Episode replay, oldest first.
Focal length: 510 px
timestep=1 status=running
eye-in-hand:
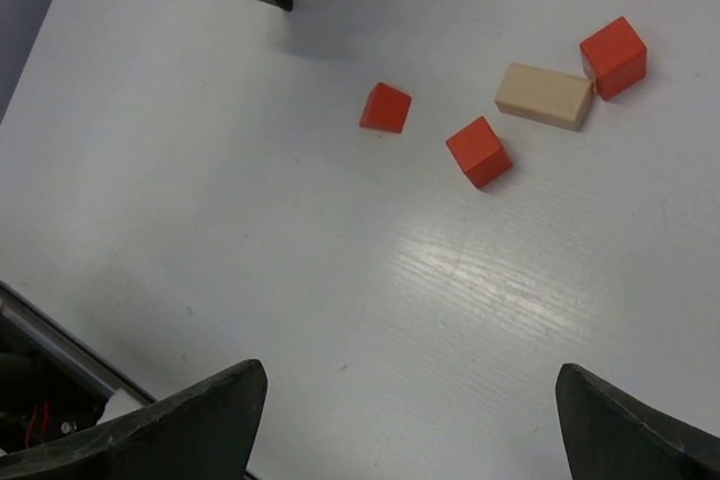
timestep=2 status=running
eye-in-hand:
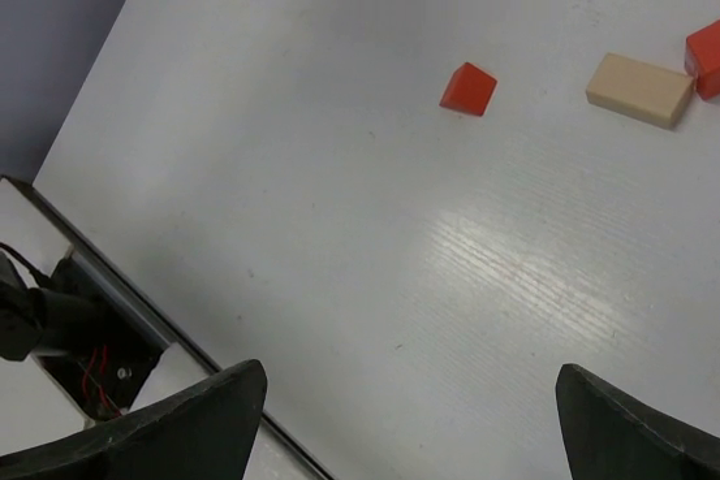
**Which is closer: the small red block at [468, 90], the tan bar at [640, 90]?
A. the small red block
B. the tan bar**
B.

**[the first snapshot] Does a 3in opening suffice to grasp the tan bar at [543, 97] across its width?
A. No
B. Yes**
B.

